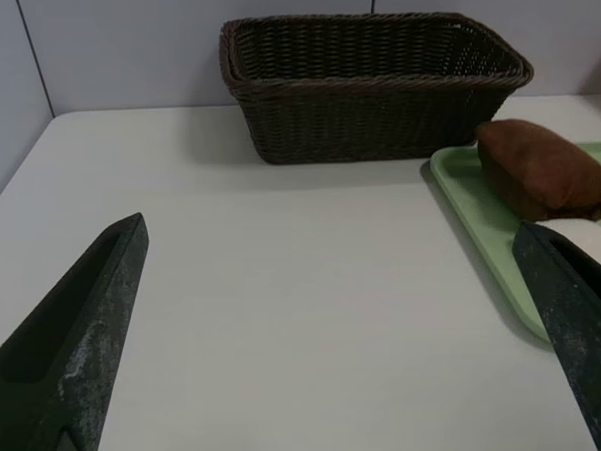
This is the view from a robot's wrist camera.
Give your best guess for how wide the dark brown wicker basket is. (Unit: cm)
26.7 cm.

How far is the dark brown wicker basket @ column 372, row 85 to the brown cloth @ column 553, row 183 (cm)?
17.0 cm.

